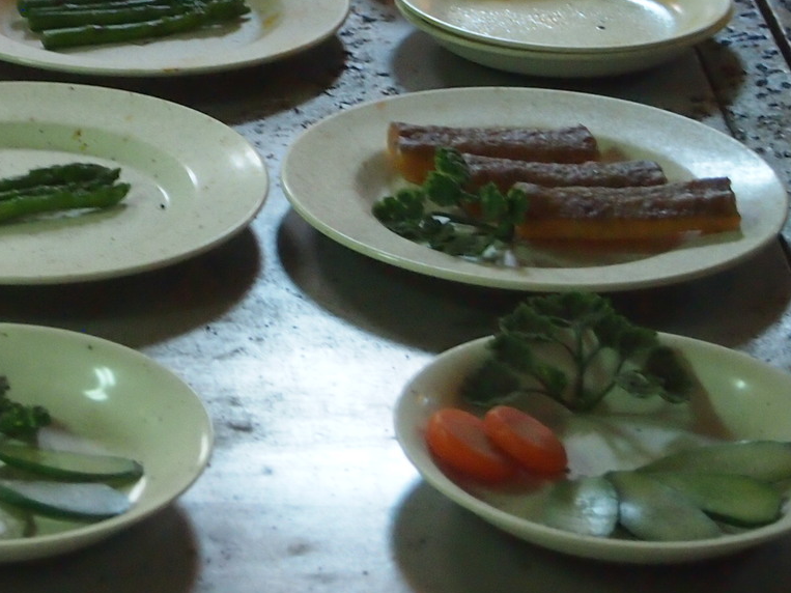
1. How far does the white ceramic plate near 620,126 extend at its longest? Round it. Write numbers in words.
Twenty-four centimetres.
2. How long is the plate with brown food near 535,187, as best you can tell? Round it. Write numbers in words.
Twenty-three centimetres.
